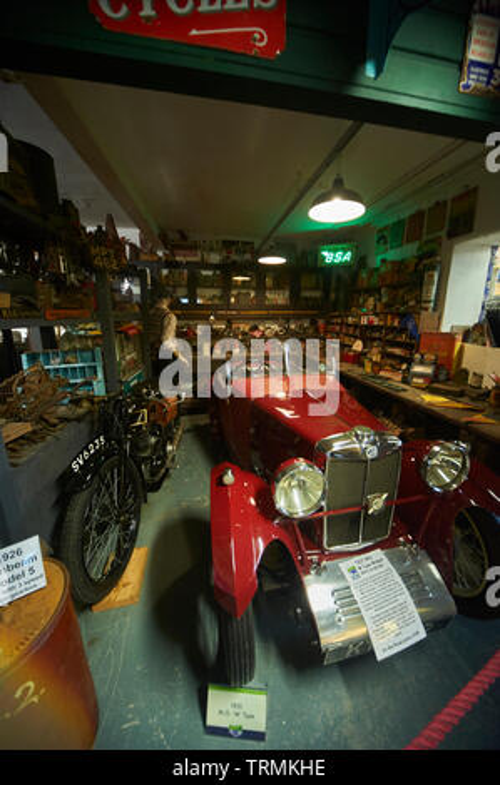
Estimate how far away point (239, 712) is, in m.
1.092
